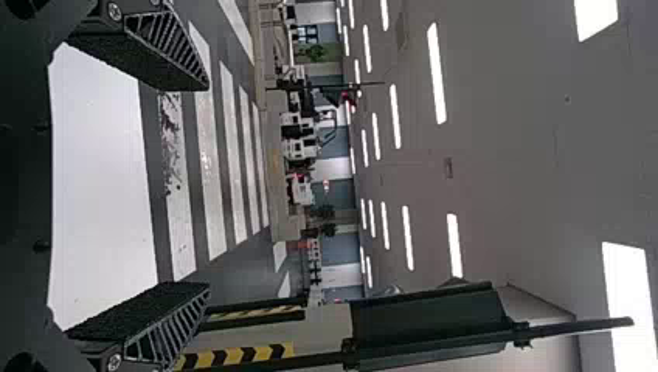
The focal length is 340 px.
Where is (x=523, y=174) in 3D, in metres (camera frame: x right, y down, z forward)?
(1.520, -0.082, 2.691)

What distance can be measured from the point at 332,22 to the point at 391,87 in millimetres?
7036

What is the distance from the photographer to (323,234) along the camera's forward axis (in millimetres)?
13819

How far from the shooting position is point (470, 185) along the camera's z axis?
3.649 m

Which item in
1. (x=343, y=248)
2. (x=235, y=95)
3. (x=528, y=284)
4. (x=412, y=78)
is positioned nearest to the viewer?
(x=528, y=284)

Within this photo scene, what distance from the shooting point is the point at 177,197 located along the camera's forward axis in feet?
8.270

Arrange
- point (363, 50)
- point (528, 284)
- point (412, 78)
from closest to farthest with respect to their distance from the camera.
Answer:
point (528, 284)
point (412, 78)
point (363, 50)

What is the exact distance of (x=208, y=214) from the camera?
3178 millimetres

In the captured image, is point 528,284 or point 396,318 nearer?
point 396,318

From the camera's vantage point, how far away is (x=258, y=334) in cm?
254.9

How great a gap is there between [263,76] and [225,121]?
2788mm

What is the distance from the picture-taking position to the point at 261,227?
5.663 meters

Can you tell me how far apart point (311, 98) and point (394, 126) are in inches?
160.76

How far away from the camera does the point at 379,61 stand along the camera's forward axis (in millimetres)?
7520

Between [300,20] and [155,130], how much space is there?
11.515 metres

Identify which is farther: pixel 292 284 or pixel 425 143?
pixel 292 284

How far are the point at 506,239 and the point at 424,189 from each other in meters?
2.293

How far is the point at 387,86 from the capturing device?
706.2 cm

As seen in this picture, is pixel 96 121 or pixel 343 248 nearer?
pixel 96 121

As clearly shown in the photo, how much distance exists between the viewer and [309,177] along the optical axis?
32.579 feet

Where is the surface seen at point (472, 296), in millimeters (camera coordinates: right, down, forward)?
(660, 538, 1603)

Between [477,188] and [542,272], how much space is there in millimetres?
1152

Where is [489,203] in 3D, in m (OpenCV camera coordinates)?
(1.522, 0.190, 3.294)
